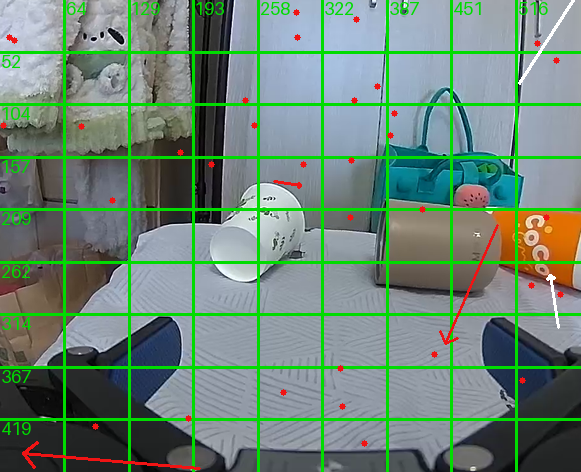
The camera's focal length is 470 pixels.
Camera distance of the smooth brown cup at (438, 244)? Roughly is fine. Roughly 38 cm
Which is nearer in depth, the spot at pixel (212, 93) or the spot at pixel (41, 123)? The spot at pixel (41, 123)
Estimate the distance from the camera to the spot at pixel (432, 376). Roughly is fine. Roughly 27 cm
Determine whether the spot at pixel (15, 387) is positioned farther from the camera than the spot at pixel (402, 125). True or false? False
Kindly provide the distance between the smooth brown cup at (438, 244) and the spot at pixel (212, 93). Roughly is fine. Roughly 91 cm
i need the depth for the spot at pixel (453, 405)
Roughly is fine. Roughly 24 cm
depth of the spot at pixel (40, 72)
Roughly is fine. Roughly 53 cm
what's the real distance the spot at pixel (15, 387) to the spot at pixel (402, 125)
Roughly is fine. Roughly 103 cm
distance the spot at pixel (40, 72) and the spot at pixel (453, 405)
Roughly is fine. Roughly 60 cm
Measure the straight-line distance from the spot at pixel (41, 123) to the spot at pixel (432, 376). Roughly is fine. Roughly 55 cm
